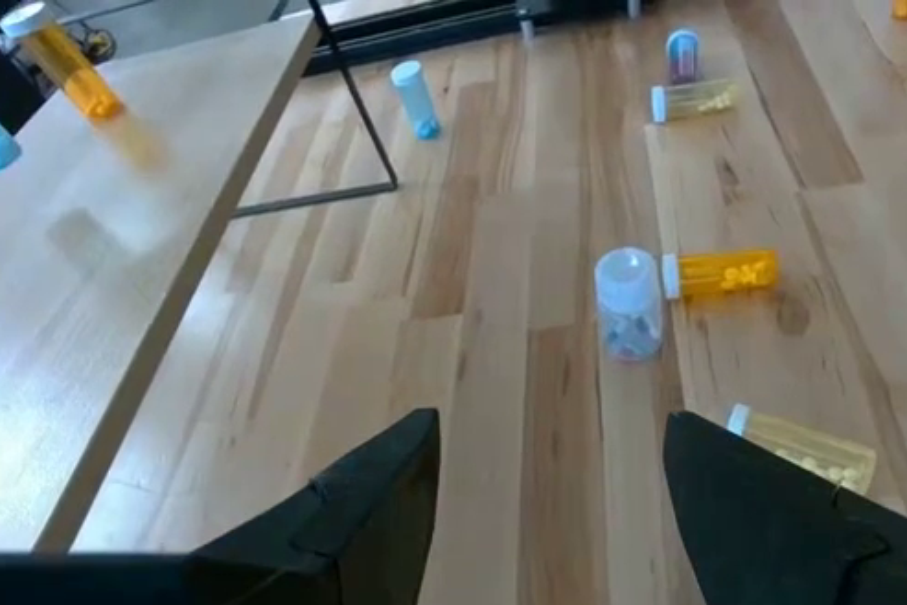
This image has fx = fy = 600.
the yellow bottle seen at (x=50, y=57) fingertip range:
38.1 centimetres
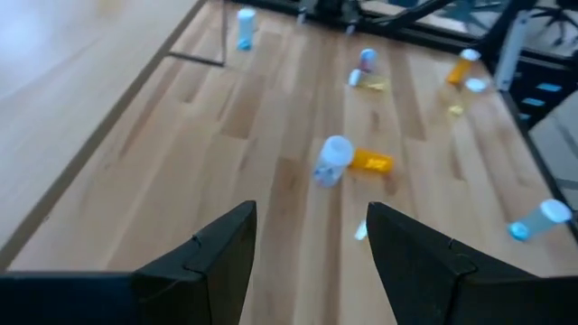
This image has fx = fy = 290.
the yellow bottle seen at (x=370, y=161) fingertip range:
29.7 centimetres
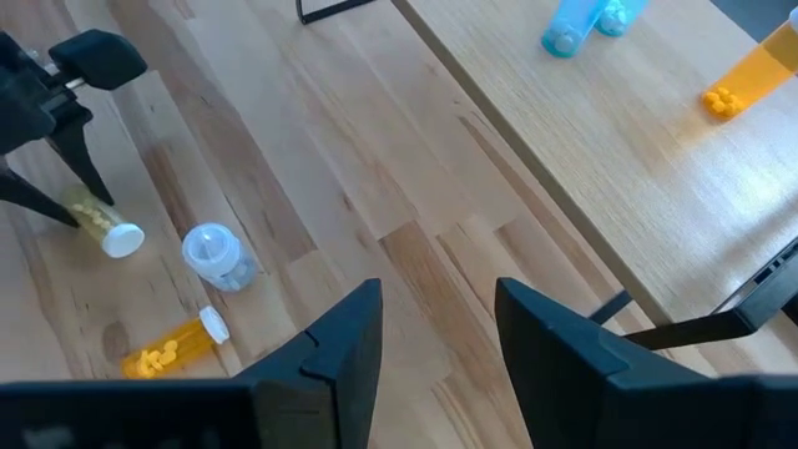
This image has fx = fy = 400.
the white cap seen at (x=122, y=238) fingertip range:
29.0 centimetres
